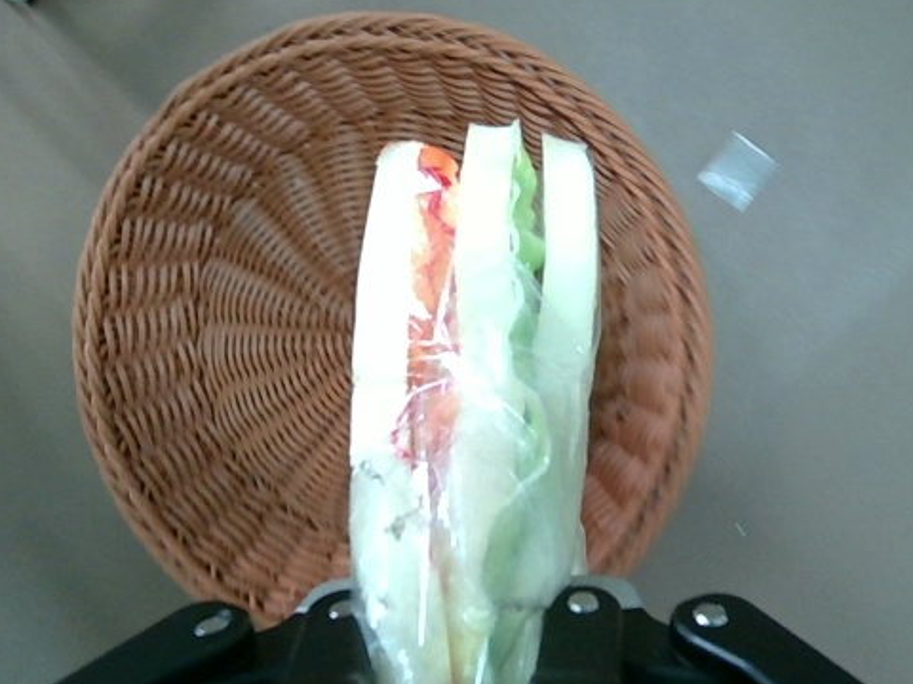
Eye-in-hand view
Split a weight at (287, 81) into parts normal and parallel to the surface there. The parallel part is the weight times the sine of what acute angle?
~59°
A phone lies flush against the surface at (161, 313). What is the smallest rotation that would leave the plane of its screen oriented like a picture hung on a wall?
~26°
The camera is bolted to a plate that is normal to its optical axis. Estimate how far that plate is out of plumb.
~76°
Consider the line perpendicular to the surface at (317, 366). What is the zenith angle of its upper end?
~2°
